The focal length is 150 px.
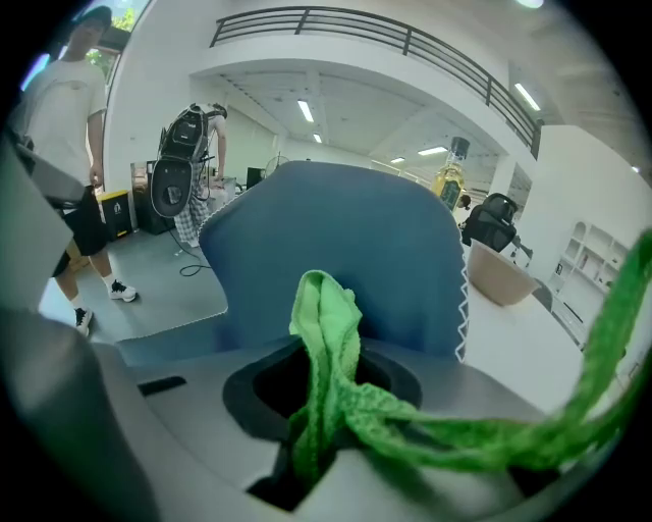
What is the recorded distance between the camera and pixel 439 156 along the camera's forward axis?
3187 millimetres

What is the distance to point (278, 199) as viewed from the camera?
19.9 centimetres

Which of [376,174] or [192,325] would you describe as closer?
[376,174]

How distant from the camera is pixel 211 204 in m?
1.668

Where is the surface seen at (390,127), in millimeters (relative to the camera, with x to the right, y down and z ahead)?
(1600, -3102, 2812)

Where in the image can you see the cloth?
(326, 317)

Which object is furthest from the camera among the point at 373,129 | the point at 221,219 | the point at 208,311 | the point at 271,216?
the point at 373,129

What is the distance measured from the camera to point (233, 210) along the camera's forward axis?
0.810 feet

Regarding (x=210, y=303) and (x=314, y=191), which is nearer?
(x=314, y=191)

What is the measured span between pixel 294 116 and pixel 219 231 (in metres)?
5.242

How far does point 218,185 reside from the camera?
235.2 cm

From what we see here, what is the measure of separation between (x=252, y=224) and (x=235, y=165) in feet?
14.881

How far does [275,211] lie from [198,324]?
1.254ft

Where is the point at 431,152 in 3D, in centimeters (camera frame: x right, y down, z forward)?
(250.1, -245.8, 268.9)

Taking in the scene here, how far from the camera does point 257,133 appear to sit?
3.741 metres

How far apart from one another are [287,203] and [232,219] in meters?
0.130

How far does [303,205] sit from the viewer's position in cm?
17.5

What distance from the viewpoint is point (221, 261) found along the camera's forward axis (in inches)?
10.96
